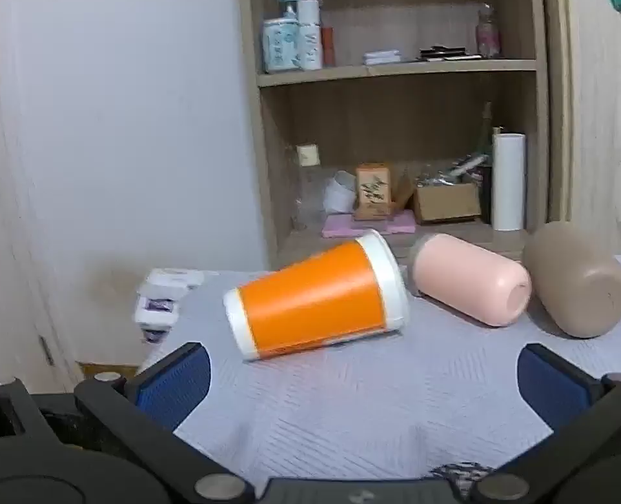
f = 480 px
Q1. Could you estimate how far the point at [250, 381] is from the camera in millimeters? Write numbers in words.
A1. three hundred seventy-six millimetres

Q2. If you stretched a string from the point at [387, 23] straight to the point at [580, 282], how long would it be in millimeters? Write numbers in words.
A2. seven hundred ninety-three millimetres

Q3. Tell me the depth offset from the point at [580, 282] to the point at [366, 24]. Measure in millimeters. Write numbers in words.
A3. six hundred six millimetres

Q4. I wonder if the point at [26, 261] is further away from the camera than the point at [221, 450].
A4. yep

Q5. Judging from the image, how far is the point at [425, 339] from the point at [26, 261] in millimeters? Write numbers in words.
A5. one thousand three hundred eleven millimetres

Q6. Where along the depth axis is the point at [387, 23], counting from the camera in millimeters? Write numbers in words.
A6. nine hundred forty-one millimetres

